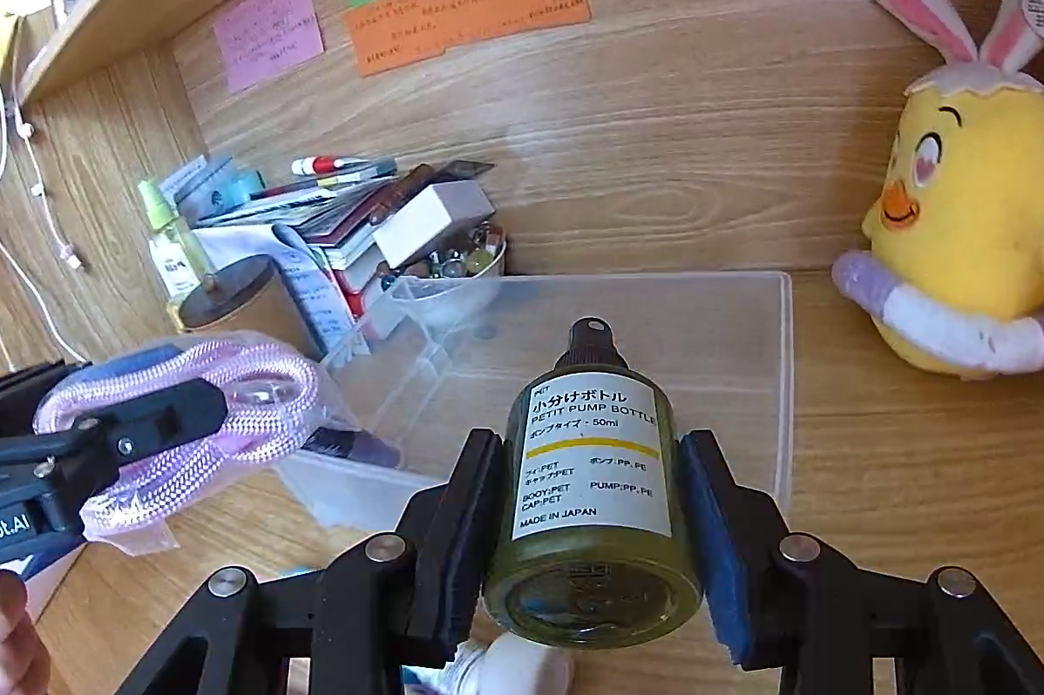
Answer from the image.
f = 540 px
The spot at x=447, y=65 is 20.2 cm above the table.
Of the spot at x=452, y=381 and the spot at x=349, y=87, the spot at x=349, y=87 is higher.
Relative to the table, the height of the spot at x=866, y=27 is 18.9 cm.
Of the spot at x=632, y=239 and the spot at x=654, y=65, the spot at x=632, y=239 is lower.
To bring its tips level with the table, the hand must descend 12.9 cm.
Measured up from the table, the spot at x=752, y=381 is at 0.0 cm.
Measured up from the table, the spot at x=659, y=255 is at 1.8 cm.
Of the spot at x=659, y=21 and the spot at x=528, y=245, the spot at x=659, y=21 is higher.
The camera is 23.0 cm above the table.
